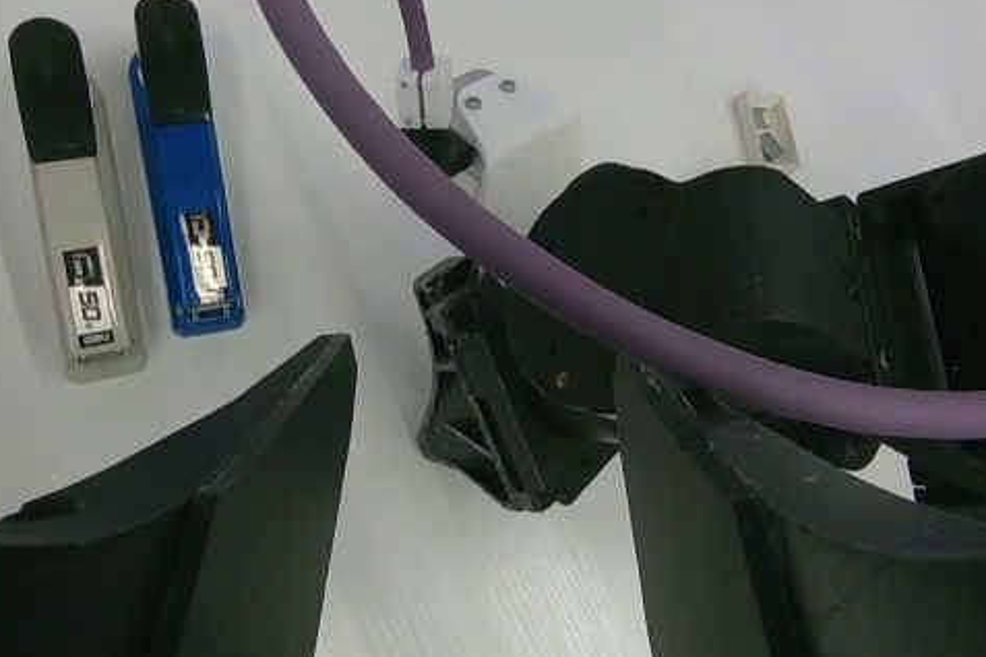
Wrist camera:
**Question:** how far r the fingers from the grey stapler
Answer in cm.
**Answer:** roughly 24.0 centimeters

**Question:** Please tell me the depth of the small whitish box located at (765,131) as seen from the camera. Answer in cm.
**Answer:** roughly 52.4 centimeters

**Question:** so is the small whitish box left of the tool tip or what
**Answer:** no

